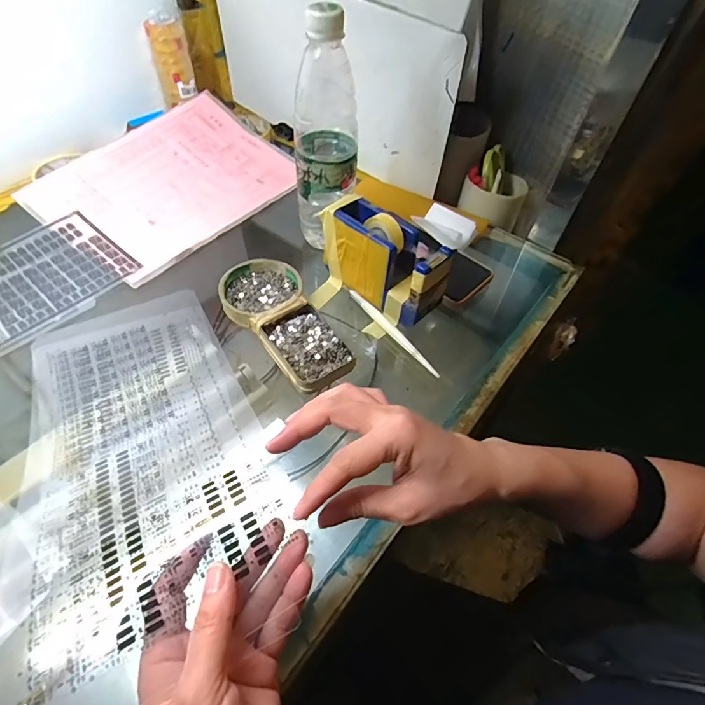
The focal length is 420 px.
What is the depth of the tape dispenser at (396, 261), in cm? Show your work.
Edge pixels: (320, 216), (443, 294)
Actual span across the view ≈ 14.9 cm
Span in the image = sqrt((443 - 320)^2 + (294 - 216)^2) = 146 px
Distance from the camera = focal length * actual span / span in the image = 420 * 14.9 / 146 = 42.9 cm
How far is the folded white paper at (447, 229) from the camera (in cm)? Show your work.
Edge pixels: (411, 215), (469, 243)
Actual span across the view ≈ 7.9 cm
Span in the image = sqrt((469 - 411)^2 + (243 - 215)^2) = 64 px
Distance from the camera = focal length * actual span / span in the image = 420 * 7.9 / 64 = 51.8 cm
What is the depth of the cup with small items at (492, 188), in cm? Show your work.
Edge pixels: (500, 144), (470, 214)
Actual span across the view ≈ 10.3 cm
Span in the image = sqrt((500 - 470)^2 + (214 - 144)^2) = 76 px
Distance from the camera = focal length * actual span / span in the image = 420 * 10.3 / 76 = 56.9 cm
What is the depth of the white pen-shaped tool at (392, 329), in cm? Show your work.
Edge pixels: (348, 290), (439, 377)
Actual span across the view ≈ 12.7 cm
Span in the image = sqrt((439 - 348)^2 + (377 - 290)^2) = 126 px
Distance from the camera = focal length * actual span / span in the image = 420 * 12.7 / 126 = 42.3 cm
